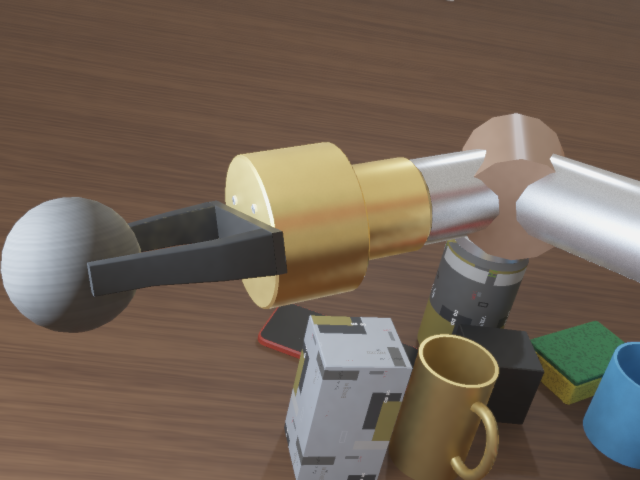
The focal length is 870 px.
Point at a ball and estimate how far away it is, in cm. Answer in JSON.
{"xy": [61, 261], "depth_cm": 39.6}
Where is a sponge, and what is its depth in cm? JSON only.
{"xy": [575, 359], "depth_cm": 90.1}
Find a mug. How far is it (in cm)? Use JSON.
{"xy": [446, 411], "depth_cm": 71.3}
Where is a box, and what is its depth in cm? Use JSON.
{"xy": [345, 397], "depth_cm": 68.5}
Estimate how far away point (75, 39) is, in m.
1.484
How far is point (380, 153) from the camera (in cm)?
132.5
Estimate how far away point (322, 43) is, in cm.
171.9
